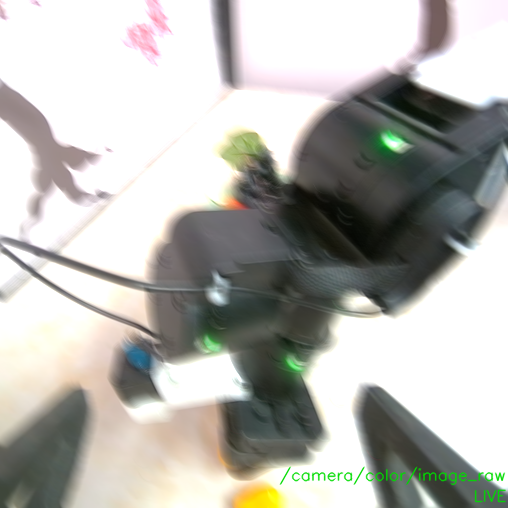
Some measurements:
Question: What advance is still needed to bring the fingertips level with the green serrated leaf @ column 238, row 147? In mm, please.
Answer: 392 millimeters

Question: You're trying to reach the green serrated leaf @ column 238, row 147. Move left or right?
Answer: right

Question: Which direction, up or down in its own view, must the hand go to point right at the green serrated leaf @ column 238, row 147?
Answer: up

